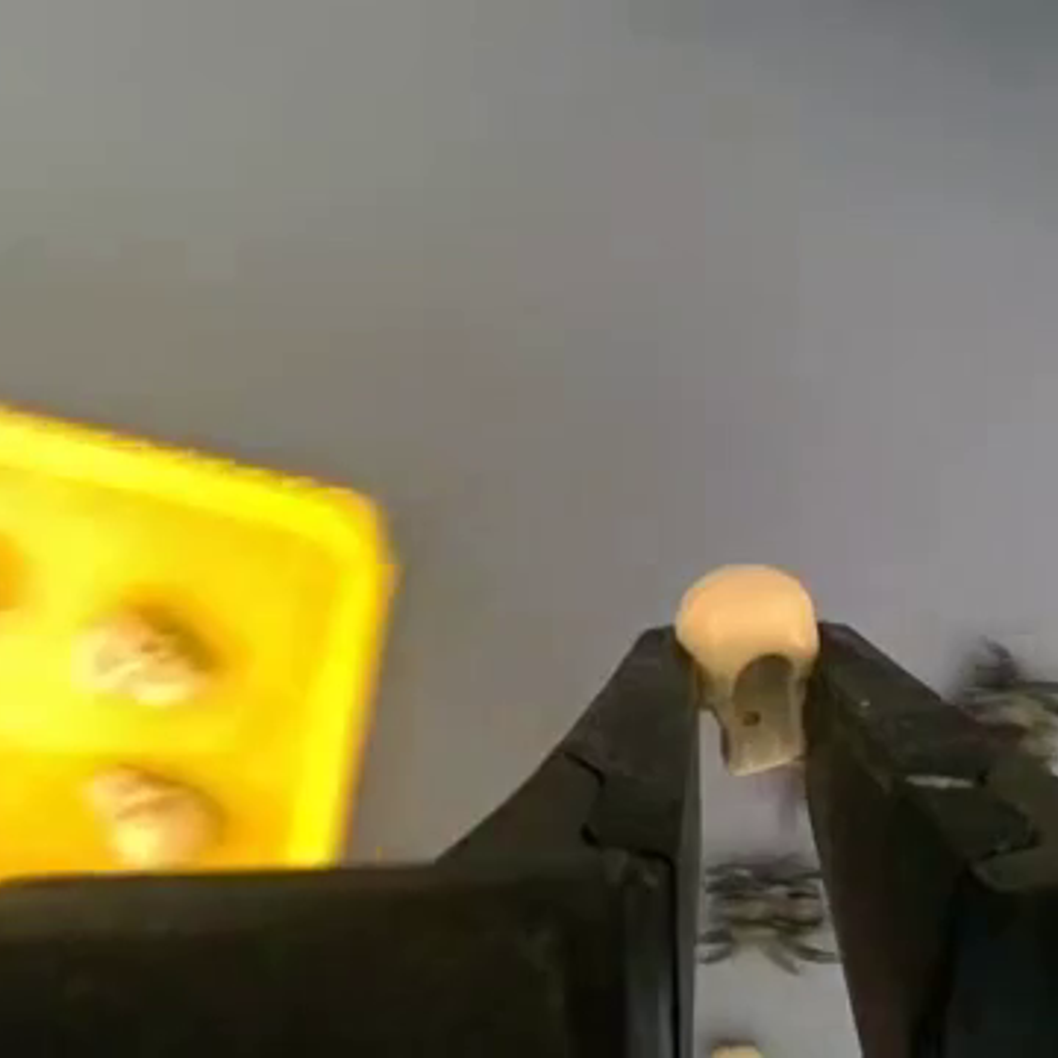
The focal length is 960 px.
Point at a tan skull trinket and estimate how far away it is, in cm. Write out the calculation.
Pixel: (745, 648)
Edge pixels: (725, 569), (799, 758)
Size in the image = √((799 - 725)² + (758 - 569)²) = 203 px
Physical size ≈ 2.2 cm
Depth = focal length × physical size / size in the image = 960 × 2.2 / 203 = 10.4 cm
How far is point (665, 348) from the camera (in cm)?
17.4
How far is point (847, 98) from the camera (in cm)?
16.6
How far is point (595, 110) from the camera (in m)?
0.166
